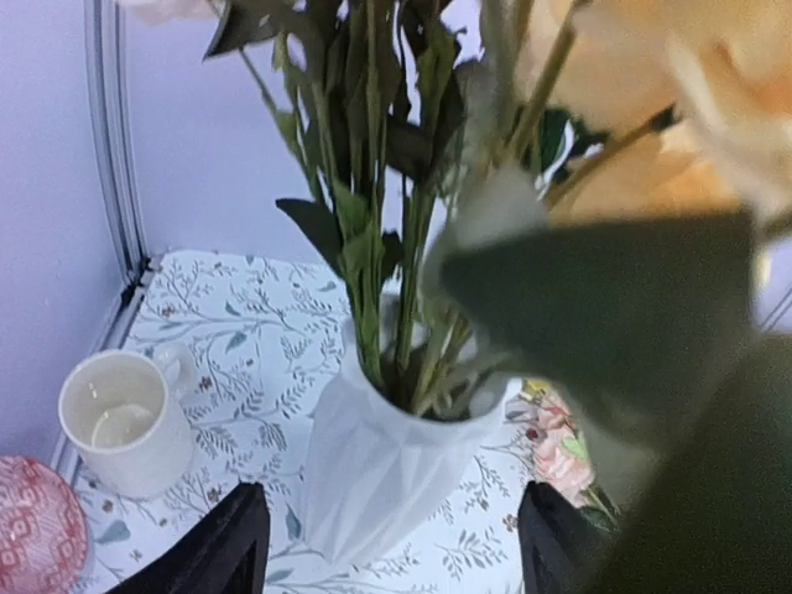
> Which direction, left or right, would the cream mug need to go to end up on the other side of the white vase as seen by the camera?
Right.
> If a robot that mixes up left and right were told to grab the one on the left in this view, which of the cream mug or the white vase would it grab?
The white vase.
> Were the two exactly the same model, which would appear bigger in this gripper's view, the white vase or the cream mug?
The white vase.
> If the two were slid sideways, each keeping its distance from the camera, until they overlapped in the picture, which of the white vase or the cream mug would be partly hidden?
The cream mug.
